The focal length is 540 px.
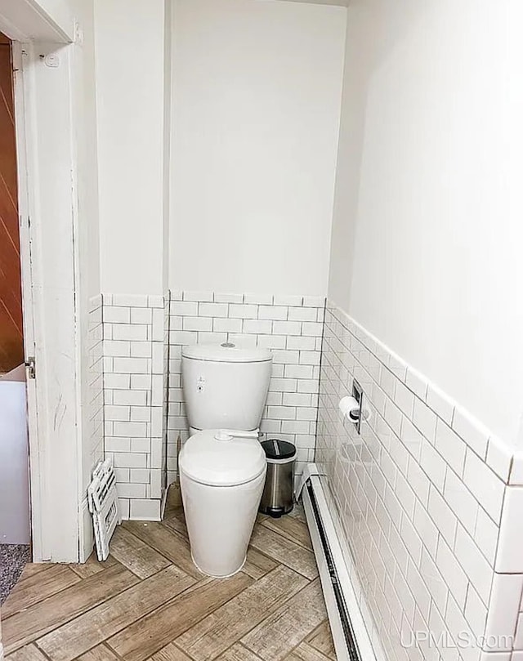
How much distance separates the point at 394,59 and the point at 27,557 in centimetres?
229

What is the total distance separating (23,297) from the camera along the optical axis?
200 centimetres

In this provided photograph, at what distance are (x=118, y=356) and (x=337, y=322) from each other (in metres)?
0.97

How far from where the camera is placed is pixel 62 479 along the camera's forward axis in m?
2.12

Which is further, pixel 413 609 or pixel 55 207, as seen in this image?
pixel 55 207

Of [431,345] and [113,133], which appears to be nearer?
[431,345]

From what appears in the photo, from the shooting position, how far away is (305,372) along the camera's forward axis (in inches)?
107

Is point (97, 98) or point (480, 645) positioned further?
point (97, 98)

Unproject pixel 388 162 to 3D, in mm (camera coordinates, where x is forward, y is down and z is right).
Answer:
(1672, -519, 392)

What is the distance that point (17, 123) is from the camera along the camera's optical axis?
1.89 metres

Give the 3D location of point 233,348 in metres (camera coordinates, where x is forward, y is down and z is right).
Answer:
(2.48, 0.08, -0.13)

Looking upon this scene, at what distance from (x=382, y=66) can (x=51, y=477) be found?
1.91 metres

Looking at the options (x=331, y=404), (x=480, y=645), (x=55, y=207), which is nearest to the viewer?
(x=480, y=645)

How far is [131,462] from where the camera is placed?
8.13ft

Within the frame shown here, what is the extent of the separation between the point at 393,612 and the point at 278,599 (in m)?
0.75

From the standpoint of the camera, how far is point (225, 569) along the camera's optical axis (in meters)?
2.16

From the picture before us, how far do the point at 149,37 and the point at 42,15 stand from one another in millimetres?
634

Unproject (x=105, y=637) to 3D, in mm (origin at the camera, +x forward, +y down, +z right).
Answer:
(1832, 1037, -526)

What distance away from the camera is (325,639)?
1.86 m

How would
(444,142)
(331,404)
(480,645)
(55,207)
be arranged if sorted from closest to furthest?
(480,645), (444,142), (55,207), (331,404)

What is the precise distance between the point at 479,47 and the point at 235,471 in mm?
1559

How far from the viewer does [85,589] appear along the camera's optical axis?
2.05 meters

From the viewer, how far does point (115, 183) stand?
2.24 meters
